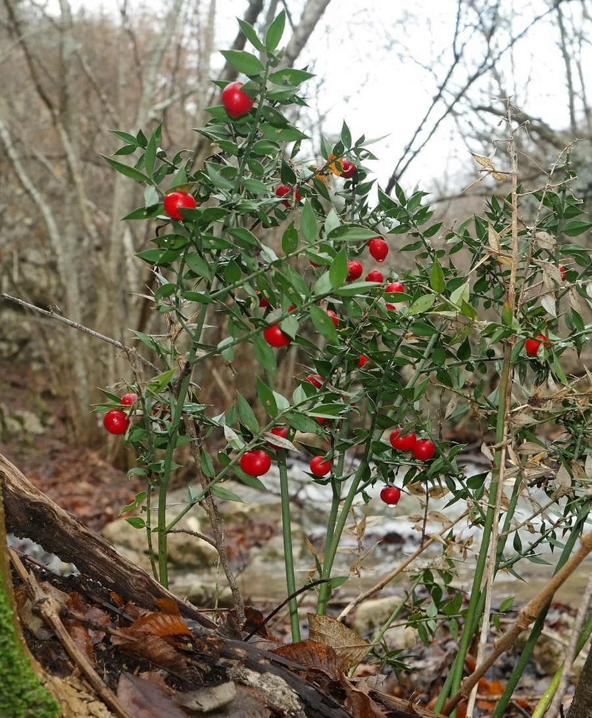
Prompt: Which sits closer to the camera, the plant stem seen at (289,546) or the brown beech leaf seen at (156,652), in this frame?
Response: the brown beech leaf

